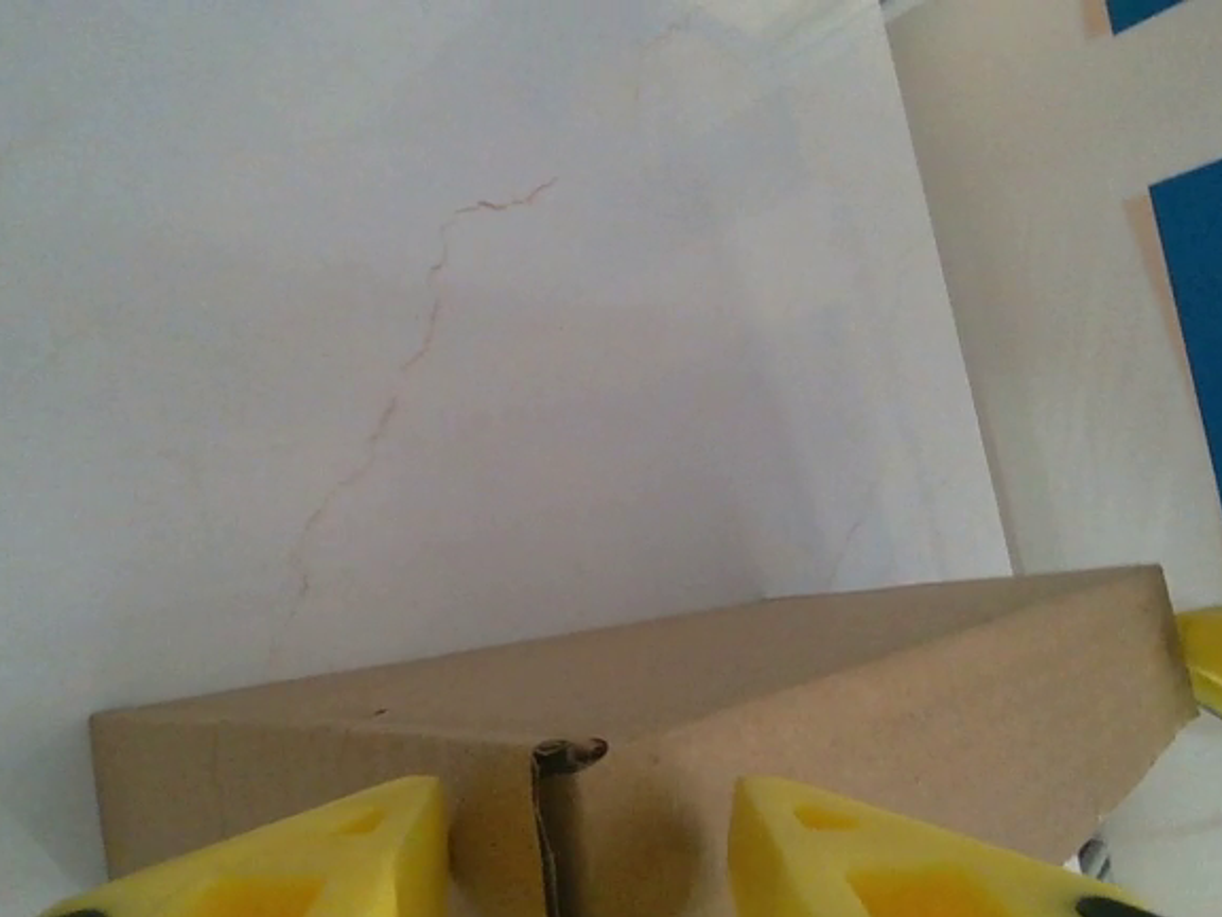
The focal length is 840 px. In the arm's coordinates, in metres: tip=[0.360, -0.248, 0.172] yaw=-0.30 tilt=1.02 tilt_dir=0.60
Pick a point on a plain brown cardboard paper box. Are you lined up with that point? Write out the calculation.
Plain brown cardboard paper box: at (991, 710)
Going straight down, the gripper lands at: (590, 818)
Error right in the image: about 0.097 m
Error up in the image: about 0.013 m
Image right, in the arm's axes = (cos(yaw), sin(yaw)) = (cos(-0.30), sin(-0.30)) = (0.955, -0.296)
Image up, in the arm's axes = (-sin(yaw), cos(yaw)) = (0.296, 0.955)
Move = error right * image right + error up * image up = 0.097 * (0.955, -0.296) + 0.013 * (0.296, 0.955) = (0.096, -0.016) m
New position = tip + move = (0.360, -0.248) + (0.096, -0.016) = (0.456, -0.264) m
Distance to move = sqrt(0.096^2 + (-0.016)^2) = 0.097 m
Lined up (within 0.02 m)? 0.097 >= 0.02, so no
